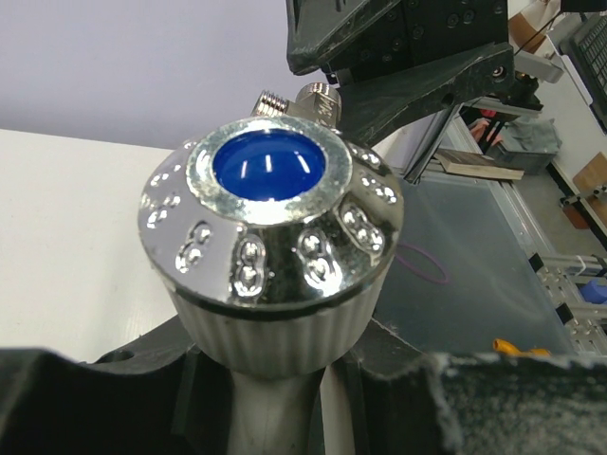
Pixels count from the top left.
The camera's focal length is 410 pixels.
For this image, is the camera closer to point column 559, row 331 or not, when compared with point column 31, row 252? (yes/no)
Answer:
No
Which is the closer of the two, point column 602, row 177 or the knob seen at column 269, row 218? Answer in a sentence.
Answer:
Of point column 602, row 177 and the knob seen at column 269, row 218, the lower depth value goes to the knob seen at column 269, row 218.
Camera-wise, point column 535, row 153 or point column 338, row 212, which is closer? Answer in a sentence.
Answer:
Of point column 535, row 153 and point column 338, row 212, the lower depth value goes to point column 338, row 212.
